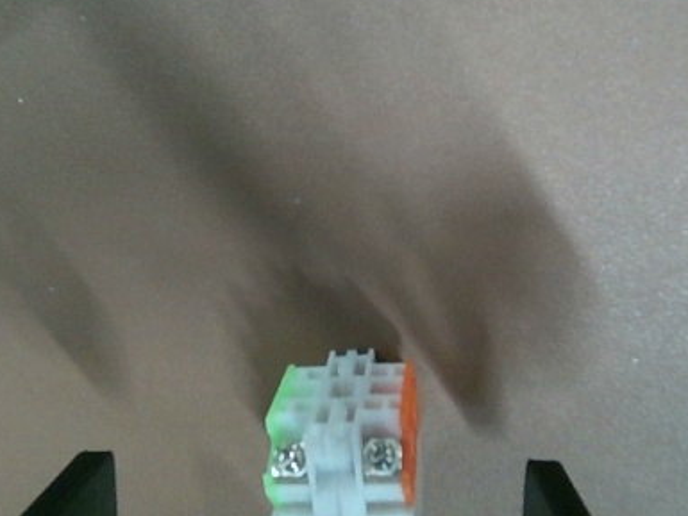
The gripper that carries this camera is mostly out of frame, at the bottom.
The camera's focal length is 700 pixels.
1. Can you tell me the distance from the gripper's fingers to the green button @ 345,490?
~1.2 inches
